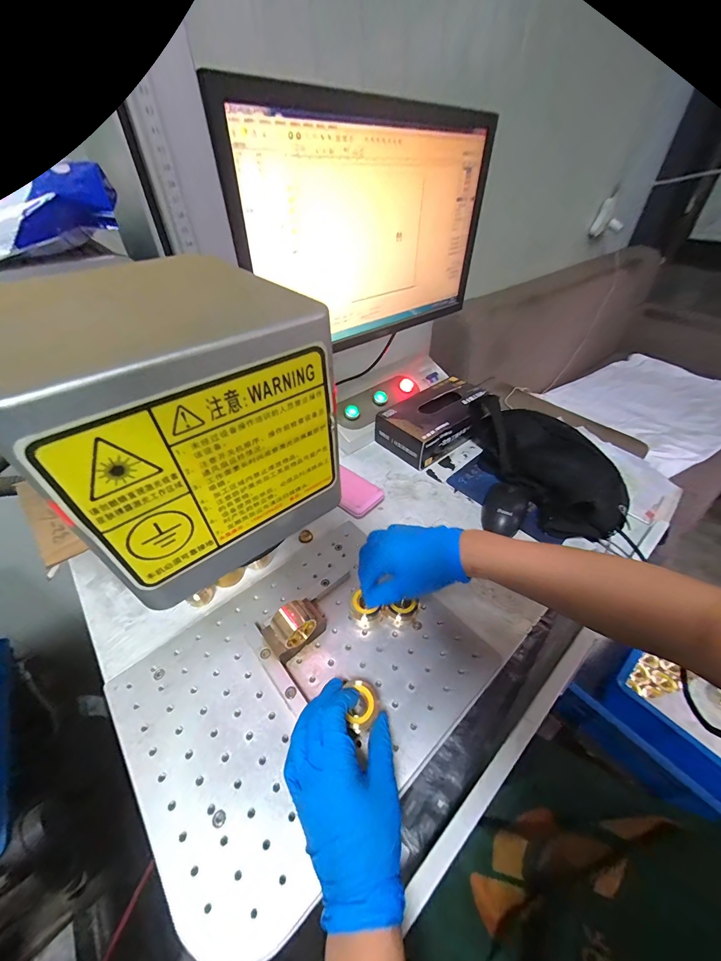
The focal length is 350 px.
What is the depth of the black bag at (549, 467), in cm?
56.7
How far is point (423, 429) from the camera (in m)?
0.635
